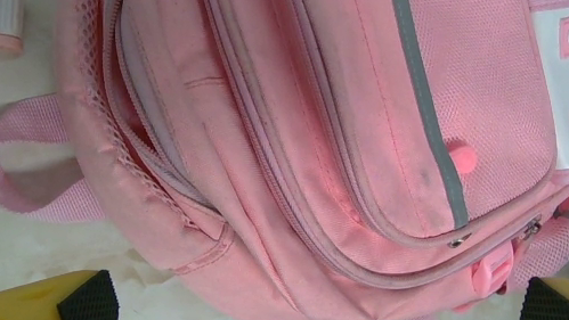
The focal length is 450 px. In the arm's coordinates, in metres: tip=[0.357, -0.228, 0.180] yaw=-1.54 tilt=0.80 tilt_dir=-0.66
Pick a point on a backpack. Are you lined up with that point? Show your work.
Backpack: at (334, 62)
Where the gripper would land if lowered straight down: (171, 244)
Error right in the picture: about 0.047 m
Error up in the picture: about 0.074 m
Picture right, in the arm's axes = (cos(yaw), sin(yaw)) = (cos(-1.54), sin(-1.54)) = (0.031, -1.000)
Picture up, in the arm's axes = (-sin(yaw), cos(yaw)) = (1.000, 0.031)
Move = error right * picture right + error up * picture up = 0.047 * (0.031, -1.000) + 0.074 * (1.000, 0.031) = (0.075, -0.045) m
Goal = tip + move = (0.357, -0.228) + (0.075, -0.045) = (0.432, -0.273) m
Distance to move = sqrt(0.075^2 + (-0.045)^2) = 0.087 m
Lined up (within 0.02 m)? 0.087 >= 0.02, so no
